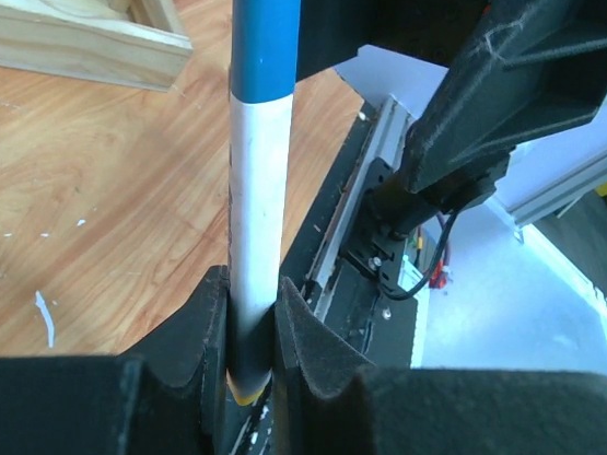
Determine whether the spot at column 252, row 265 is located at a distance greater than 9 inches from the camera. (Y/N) N
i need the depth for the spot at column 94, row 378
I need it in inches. 1.3 inches
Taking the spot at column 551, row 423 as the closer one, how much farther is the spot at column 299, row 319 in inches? 2.7 inches
